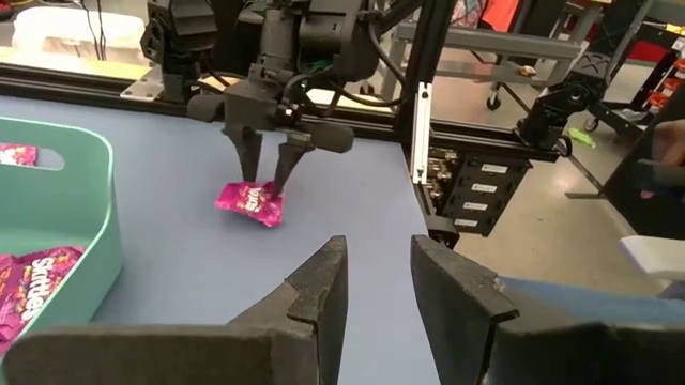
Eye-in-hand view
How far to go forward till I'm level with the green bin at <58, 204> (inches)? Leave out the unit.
7.4
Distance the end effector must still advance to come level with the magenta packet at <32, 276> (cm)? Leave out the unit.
14.7
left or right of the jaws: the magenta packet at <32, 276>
left
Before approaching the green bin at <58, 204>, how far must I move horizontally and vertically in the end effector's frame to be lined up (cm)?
left 26.7, down 5.7
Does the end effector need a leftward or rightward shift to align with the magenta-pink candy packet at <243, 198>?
left
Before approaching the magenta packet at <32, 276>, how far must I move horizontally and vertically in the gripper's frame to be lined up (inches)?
left 10.6, down 4.1
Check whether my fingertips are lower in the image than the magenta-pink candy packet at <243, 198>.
yes
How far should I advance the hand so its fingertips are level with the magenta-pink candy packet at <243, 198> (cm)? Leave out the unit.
27.4
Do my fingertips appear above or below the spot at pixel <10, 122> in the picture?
below
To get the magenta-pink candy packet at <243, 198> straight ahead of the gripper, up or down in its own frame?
down
